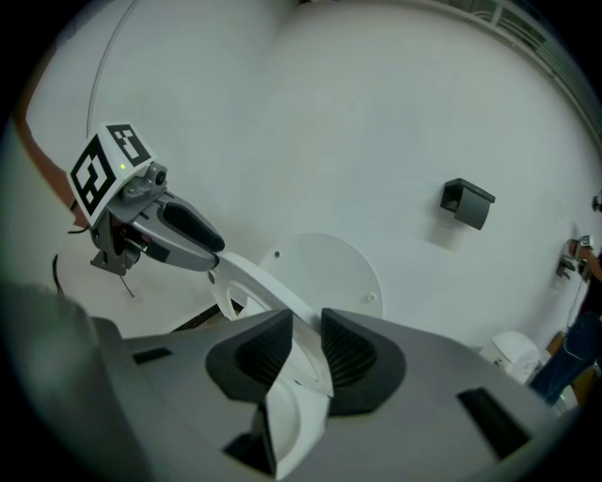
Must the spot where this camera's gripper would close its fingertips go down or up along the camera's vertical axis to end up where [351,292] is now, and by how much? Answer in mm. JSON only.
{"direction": "down", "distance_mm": 60}

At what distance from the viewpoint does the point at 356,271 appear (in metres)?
0.286

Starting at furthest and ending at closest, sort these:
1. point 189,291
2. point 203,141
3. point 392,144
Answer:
1. point 189,291
2. point 203,141
3. point 392,144

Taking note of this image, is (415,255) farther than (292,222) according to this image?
No

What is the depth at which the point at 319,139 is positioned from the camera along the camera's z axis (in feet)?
1.720

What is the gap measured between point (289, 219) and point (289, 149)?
330 millimetres

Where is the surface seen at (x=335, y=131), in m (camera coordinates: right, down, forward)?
(0.130, -0.448, 0.492)

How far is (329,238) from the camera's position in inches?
12.39

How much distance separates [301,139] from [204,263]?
0.637m

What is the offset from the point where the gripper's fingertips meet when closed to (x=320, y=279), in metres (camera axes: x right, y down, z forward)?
(0.046, 0.039, 0.219)

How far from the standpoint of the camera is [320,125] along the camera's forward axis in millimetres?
507

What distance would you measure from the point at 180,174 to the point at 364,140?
0.793 meters

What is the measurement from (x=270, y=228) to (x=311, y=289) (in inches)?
18.04

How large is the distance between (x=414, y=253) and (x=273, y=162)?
741 millimetres

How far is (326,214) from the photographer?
585mm

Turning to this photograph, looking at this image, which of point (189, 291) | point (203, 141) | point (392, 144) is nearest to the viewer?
point (392, 144)

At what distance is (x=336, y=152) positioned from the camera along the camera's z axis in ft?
1.683

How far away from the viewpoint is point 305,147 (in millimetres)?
555

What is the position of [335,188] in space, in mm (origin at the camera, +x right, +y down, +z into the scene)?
(128, -209, 548)

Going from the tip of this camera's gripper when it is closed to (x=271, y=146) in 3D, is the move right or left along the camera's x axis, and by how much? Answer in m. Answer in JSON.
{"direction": "left", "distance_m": 0.151}

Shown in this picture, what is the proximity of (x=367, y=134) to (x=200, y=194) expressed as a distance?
0.809 m

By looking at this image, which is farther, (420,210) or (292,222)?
(292,222)

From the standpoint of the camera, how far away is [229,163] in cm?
72.6

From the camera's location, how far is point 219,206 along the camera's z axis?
0.780 meters

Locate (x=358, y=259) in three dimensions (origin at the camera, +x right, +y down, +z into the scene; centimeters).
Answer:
(11.5, 4.0, 28.4)

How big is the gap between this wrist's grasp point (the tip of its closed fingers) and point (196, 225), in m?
0.170

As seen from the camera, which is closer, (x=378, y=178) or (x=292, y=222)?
(x=378, y=178)
